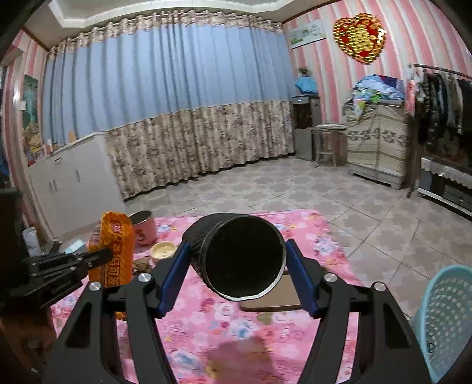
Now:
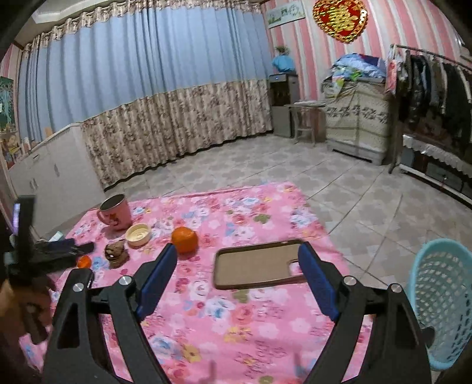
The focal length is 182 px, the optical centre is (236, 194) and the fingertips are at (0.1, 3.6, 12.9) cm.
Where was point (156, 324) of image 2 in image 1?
[179, 340]
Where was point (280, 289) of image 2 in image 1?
[302, 313]
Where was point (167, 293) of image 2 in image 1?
[192, 312]
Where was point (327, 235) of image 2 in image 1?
[347, 262]
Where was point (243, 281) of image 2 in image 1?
[268, 304]
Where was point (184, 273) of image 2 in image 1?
[210, 293]
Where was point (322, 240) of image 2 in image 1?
[343, 267]
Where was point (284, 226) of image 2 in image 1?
[308, 254]
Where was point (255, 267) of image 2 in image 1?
[280, 291]
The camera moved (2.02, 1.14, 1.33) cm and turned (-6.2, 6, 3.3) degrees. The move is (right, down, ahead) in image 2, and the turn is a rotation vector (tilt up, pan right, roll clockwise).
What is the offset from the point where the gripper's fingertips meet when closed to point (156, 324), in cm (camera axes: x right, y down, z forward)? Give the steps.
Same point in image 1: (179, 340)
Lens distortion: too large to triangulate
Depth ≈ 17.7 cm
Right of the camera ≈ -10.5 cm
Down from the camera ≈ 17.2 cm
From the fingertips = (right, down, depth) - fingertips = (-10.5, 17.2, 17.7) - (0.1, 3.6, 12.9) = (-10.6, 13.6, 4.8) cm
Between the fingers? no
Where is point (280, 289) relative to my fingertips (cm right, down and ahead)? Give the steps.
Same point in image 1: (302, 313)
Lens distortion: too large to triangulate
Depth ≈ 21.2 cm
Right of the camera ≈ 5.9 cm
Down from the camera ≈ 12.6 cm
From the fingertips = (right, down, depth) - fingertips = (5.9, 12.6, 21.2) - (0.1, 3.6, 12.9) = (5.8, 9.0, 8.3) cm
Between the fingers? no
